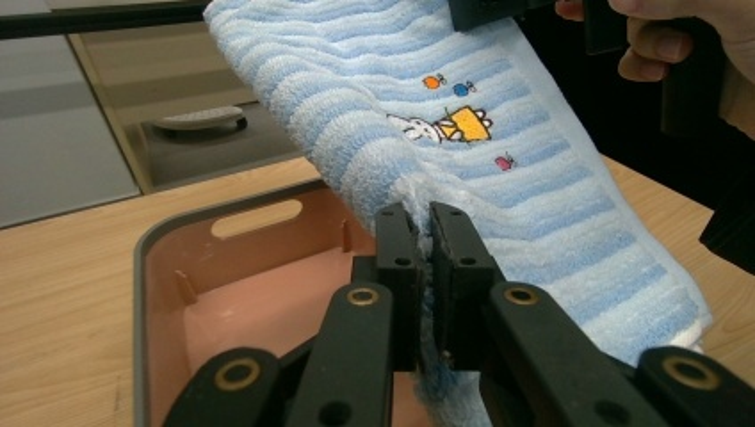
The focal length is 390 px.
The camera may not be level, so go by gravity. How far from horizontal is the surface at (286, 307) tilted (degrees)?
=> Approx. 2°.
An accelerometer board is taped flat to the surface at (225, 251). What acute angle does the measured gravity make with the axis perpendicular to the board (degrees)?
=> Approx. 83°.
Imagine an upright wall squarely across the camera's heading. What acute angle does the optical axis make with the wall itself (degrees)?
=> Approx. 52°.
